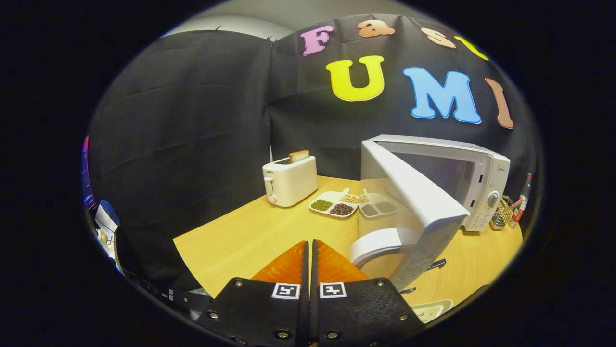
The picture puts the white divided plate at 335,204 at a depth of 528 mm.
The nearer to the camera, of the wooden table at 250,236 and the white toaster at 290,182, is the wooden table.
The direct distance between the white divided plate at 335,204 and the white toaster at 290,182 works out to 174 mm.
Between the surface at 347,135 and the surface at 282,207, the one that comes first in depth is the surface at 282,207.
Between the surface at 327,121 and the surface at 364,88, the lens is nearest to the surface at 364,88.
